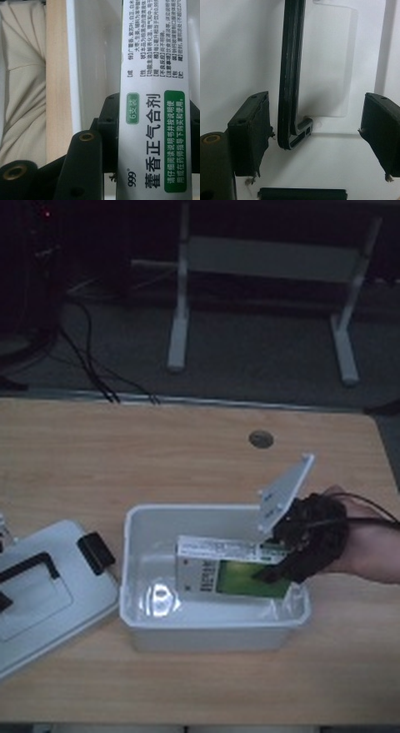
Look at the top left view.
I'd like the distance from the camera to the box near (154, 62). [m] 0.073m
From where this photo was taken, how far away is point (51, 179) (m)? 0.070m
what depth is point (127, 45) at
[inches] 3.0in
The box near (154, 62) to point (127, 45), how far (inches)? 0.6in
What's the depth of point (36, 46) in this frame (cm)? 37.6cm
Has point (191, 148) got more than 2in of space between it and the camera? yes
